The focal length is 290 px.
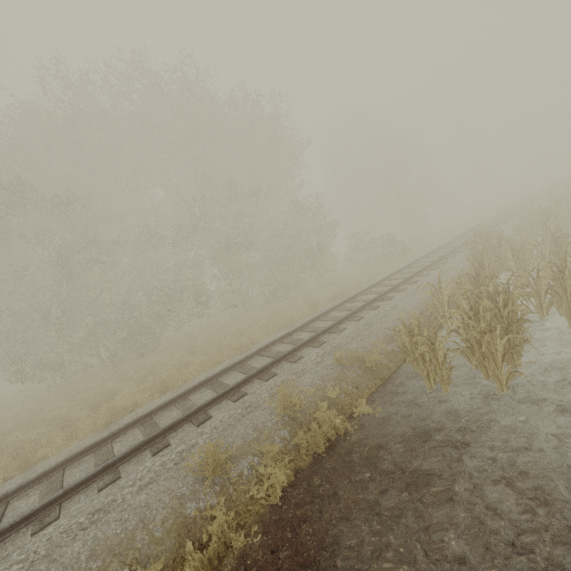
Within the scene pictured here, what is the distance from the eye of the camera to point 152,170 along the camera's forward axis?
21609 mm

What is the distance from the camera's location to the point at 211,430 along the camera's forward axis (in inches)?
247

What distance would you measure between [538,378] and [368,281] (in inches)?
431

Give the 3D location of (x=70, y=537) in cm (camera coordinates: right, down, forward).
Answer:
(-350, 411, 466)

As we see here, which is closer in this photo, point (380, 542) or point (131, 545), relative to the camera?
point (380, 542)

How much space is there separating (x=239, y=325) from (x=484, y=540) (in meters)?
15.3

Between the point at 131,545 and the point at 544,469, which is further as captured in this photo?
the point at 131,545

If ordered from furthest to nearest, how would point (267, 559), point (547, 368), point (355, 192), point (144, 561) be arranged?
point (355, 192)
point (547, 368)
point (144, 561)
point (267, 559)

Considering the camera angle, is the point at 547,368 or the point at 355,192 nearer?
the point at 547,368

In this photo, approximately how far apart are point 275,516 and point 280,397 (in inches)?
76.6

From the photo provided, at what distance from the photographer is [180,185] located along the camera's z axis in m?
22.4

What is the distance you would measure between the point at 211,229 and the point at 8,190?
9114 mm

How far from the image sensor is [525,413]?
192 inches

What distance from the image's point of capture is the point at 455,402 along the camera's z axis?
18.5 ft

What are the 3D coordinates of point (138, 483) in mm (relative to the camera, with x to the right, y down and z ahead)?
(-2751, 3704, 5352)

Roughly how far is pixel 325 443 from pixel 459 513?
8.04 ft

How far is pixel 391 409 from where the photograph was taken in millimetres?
6035

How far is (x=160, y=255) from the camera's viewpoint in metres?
18.7

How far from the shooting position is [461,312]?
6078 mm

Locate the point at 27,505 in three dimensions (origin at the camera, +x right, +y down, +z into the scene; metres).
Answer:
(-5.16, 4.40, 5.71)

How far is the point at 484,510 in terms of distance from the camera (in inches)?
143

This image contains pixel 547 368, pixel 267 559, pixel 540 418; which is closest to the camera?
pixel 267 559
